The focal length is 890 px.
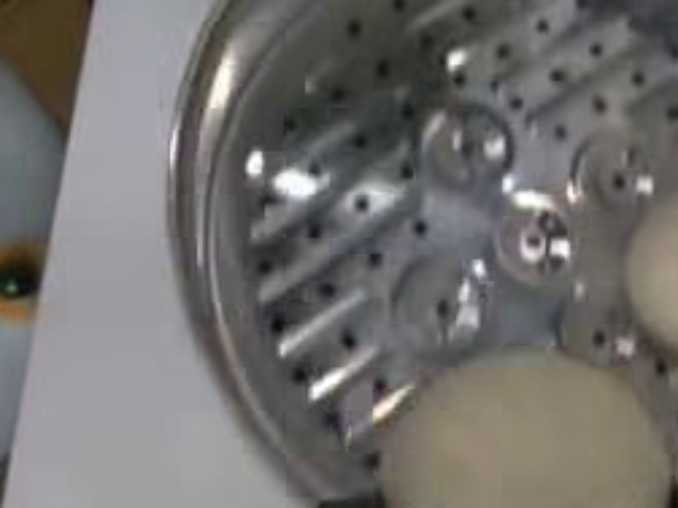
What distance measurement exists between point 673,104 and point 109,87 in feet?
1.088

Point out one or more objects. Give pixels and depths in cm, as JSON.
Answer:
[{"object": "held baozi", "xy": [525, 468], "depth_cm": 22.7}, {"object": "perforated floor", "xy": [422, 212], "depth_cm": 39.9}]

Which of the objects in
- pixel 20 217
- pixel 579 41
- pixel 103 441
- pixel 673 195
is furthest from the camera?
pixel 20 217

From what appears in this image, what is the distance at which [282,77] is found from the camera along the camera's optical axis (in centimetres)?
40.5

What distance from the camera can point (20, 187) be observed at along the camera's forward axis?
1078mm

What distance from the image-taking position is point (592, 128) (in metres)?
0.410

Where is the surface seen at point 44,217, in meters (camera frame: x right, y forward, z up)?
(-0.318, 1.070, 0.038)

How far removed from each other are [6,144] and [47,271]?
1.961ft

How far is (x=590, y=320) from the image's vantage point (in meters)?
0.388

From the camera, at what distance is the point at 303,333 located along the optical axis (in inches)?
15.13

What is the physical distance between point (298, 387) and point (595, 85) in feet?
0.648

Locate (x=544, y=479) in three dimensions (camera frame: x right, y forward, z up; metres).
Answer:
(0.054, 0.226, -0.059)

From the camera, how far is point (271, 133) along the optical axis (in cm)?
40.5

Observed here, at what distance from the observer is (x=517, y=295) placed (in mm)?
390

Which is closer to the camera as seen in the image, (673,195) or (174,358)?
(673,195)

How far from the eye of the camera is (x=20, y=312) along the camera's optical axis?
40.27 inches

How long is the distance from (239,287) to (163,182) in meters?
0.196

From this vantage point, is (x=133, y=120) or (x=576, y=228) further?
(x=133, y=120)
